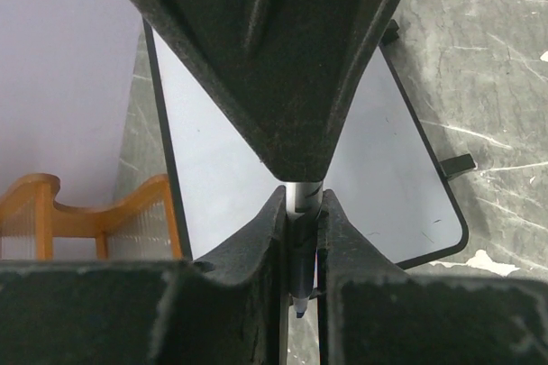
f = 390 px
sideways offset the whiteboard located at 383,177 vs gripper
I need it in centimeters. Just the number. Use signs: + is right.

5.0

